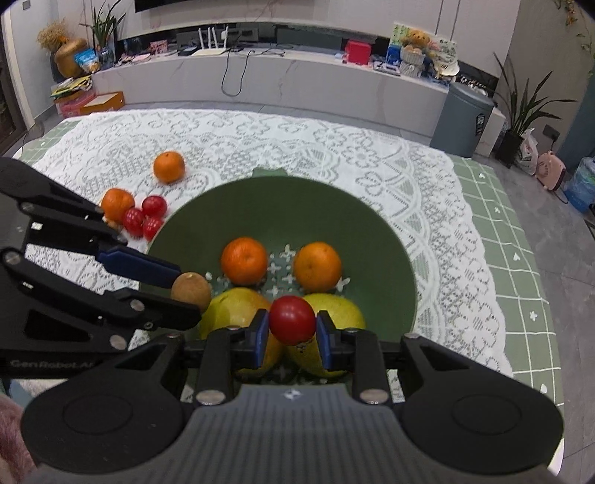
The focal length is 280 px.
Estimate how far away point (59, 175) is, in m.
0.373
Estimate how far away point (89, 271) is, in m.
0.259
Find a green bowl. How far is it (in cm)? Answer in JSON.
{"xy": [283, 212], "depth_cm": 26.1}
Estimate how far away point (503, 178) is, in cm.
122.6
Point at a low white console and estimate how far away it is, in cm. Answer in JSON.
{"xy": [298, 79], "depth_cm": 130.0}
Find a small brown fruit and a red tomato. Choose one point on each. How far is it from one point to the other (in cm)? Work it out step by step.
Small brown fruit: pixel (190, 288), depth ~ 15.5 cm
Red tomato: pixel (292, 318), depth ~ 14.1 cm
Difference across the image ~ 6.1 cm
Depth difference = 15.5 - 14.1 = 1.4 cm
Distance = sqrt(difference across the image**2 + depth difference**2) = sqrt(6.1**2 + 1.4**2) = 6.3 cm
